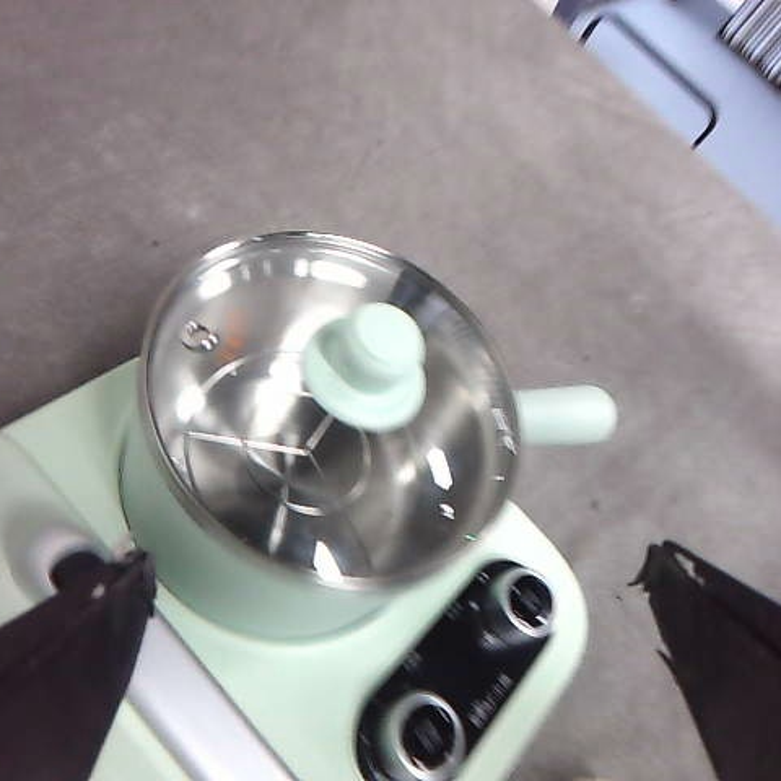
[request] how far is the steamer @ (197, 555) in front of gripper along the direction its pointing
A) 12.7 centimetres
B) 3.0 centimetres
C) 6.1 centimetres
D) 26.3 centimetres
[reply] A
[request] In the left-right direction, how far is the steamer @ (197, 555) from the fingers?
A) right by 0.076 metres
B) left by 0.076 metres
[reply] B
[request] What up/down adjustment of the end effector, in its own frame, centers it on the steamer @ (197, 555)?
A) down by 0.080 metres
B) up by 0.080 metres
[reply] A
